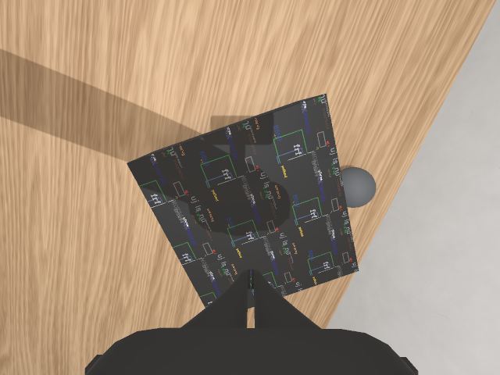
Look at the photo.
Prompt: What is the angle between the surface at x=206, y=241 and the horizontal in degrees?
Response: 0

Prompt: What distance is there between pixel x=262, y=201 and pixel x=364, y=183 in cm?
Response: 16.3

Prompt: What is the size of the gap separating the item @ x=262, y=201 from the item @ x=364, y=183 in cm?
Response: 1.1

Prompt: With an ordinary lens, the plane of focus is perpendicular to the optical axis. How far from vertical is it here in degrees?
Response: 71

